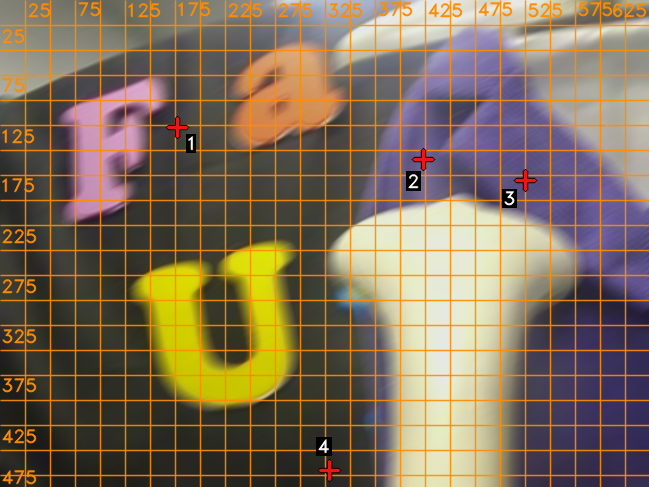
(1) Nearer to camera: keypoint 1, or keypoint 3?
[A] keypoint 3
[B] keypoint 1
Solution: [A]
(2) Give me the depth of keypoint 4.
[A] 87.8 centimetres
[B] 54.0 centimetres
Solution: [A]
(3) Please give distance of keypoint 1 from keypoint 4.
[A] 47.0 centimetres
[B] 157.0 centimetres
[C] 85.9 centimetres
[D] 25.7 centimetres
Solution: [C]
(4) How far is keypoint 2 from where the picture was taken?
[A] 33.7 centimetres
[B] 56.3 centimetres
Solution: [A]
